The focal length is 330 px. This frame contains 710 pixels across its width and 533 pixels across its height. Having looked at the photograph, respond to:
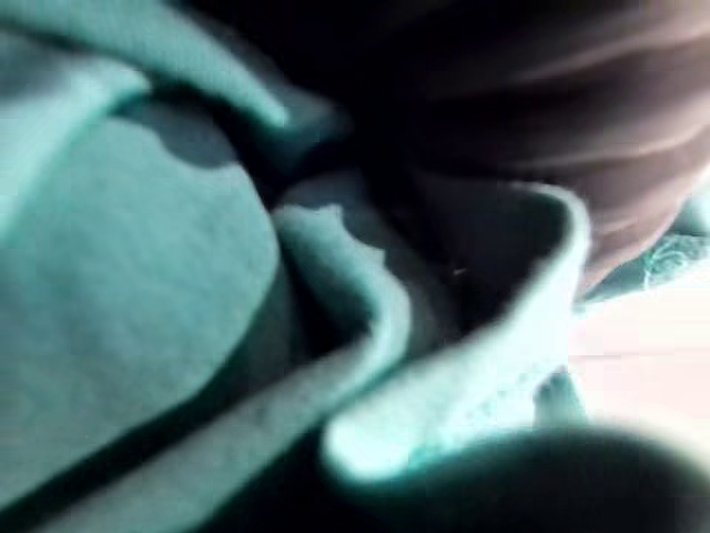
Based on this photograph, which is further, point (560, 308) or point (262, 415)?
point (560, 308)

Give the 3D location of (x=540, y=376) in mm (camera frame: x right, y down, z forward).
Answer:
(34, 19, 64)

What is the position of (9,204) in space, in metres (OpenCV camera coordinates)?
(-0.039, -0.008, 0.036)

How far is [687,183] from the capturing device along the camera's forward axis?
0.065m

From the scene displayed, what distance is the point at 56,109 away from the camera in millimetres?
39

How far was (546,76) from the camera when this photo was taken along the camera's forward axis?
5.0 cm

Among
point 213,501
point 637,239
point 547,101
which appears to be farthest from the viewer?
point 637,239

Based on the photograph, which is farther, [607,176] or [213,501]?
[607,176]

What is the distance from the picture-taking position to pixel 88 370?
0.125 feet

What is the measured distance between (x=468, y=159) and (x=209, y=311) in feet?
0.169

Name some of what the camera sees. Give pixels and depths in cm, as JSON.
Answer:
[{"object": "teal garment", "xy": [132, 289], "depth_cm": 4.1}]

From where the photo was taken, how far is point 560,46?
0.047m

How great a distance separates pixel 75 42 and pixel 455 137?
5.7 cm

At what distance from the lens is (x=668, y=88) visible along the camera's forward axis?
5.1cm

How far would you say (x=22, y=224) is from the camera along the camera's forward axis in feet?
0.122

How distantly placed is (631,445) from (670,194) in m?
0.057

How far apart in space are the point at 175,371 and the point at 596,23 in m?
0.071

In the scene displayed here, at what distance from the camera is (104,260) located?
4.0cm
